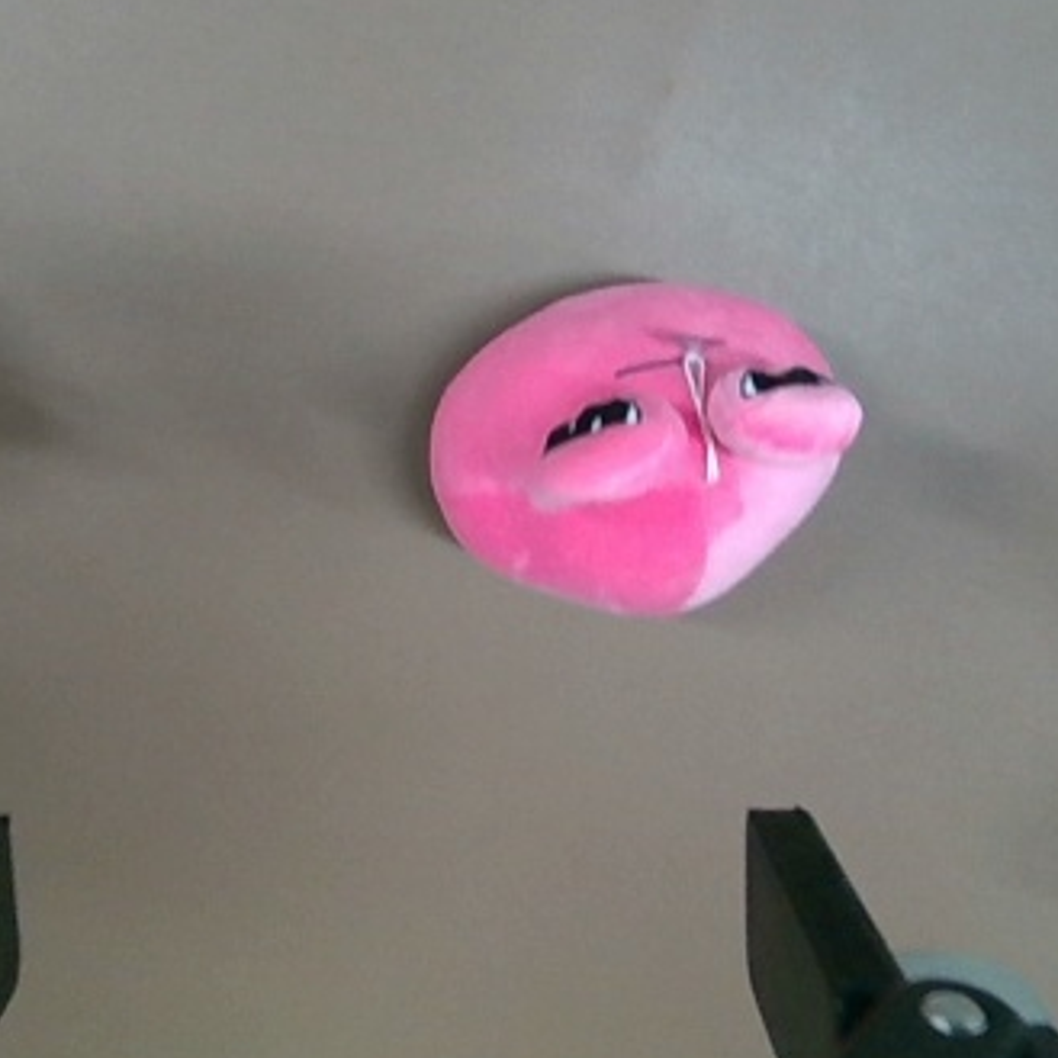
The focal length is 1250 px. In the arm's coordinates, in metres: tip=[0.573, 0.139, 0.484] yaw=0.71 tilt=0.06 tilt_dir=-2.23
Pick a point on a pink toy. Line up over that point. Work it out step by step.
Pink toy: at (644, 435)
Where the gripper would land: (486, 394)
Error right in the picture ≈ 0.062 m
Error up in the picture ≈ 0.000 m
Picture right, in the arm's axes = (cos(yaw), sin(yaw)) = (cos(0.71), sin(0.71)) = (0.758, 0.652)
Picture up, in the arm's axes = (-sin(yaw), cos(yaw)) = (-0.652, 0.758)
Move = error right × picture right + error up × picture up = 0.062 × (0.758, 0.652) + 0.000 × (-0.652, 0.758) = (0.047, 0.040) m
Goal = tip + move = (0.573, 0.139) + (0.047, 0.040) = (0.620, 0.179) m
Distance to move = √(0.047² + 0.040²) = 0.062 m
Already lined up (within 0.02 m)? 0.062 ≥ 0.02, so no
